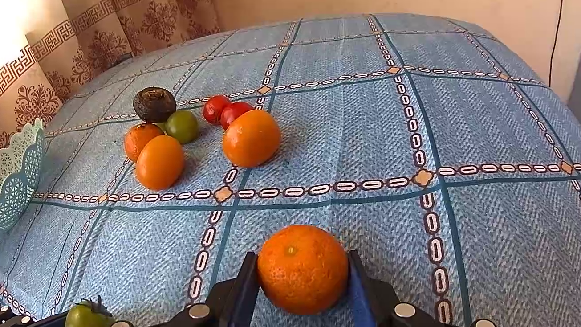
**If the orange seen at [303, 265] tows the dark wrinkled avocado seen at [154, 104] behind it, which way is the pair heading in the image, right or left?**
Right

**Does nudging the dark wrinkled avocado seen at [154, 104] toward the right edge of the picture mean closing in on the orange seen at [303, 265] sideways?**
Yes

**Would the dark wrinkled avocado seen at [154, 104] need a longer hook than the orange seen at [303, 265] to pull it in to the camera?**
Yes

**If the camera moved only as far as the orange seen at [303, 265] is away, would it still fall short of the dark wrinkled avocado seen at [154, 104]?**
Yes

